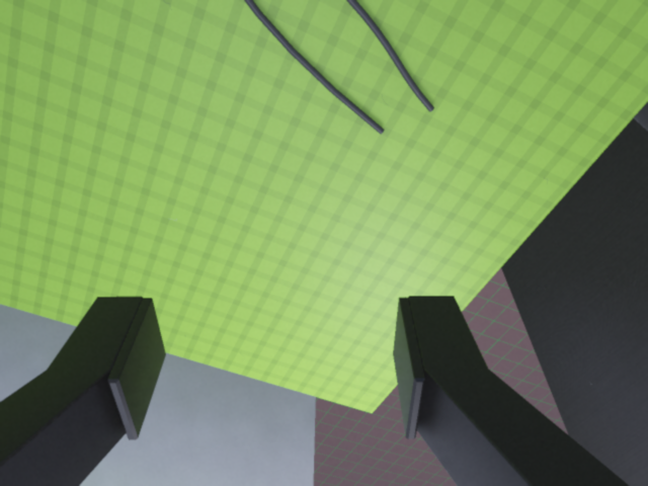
The estimated depth of pixel column 231, row 434 from the camera is 662 millimetres.
By my estimate, pixel column 388, row 243 is 414 millimetres from the camera.
The depth of pixel column 551, row 79 is 333 millimetres.
Pixel column 98, row 35 and pixel column 551, row 79 sit about 285 millimetres from each other.
